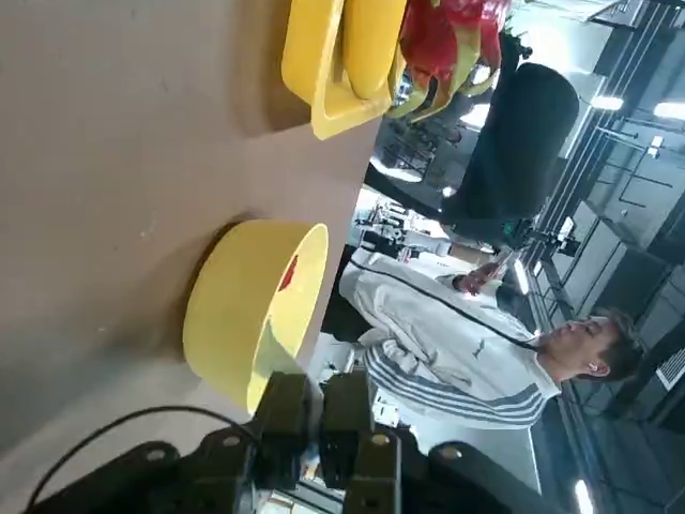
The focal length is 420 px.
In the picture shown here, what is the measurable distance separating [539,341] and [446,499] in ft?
4.52

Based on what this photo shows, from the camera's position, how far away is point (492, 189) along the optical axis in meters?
1.08

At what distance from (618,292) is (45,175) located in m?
5.96

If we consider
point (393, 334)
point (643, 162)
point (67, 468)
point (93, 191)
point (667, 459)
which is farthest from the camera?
point (643, 162)

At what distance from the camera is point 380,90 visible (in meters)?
0.32

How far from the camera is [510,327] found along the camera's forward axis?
4.446 feet

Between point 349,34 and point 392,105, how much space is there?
0.266 ft

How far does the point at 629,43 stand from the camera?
5.20 m

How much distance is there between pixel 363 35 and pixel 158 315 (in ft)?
0.71

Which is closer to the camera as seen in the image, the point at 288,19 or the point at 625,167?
the point at 288,19

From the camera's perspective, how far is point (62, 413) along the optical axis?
15.2cm

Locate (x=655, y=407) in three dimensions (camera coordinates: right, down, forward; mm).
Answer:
(3099, 1461, 4107)

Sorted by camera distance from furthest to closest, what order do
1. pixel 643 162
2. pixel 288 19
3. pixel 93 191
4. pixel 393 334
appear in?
pixel 643 162 → pixel 393 334 → pixel 288 19 → pixel 93 191

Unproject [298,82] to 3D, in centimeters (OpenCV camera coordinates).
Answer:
(-2.5, -9.5, 22.1)

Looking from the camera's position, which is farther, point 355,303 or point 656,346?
point 656,346

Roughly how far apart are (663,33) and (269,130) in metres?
6.82

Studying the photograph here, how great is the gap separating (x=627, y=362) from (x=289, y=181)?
1.31m

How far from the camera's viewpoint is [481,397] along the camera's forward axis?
1195 millimetres

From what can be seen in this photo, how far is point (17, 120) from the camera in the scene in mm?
100

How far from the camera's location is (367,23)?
265 millimetres

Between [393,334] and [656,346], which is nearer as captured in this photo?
[393,334]

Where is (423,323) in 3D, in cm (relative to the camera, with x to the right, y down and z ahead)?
(22.8, 18.4, 122.0)

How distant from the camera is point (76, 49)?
0.11 m
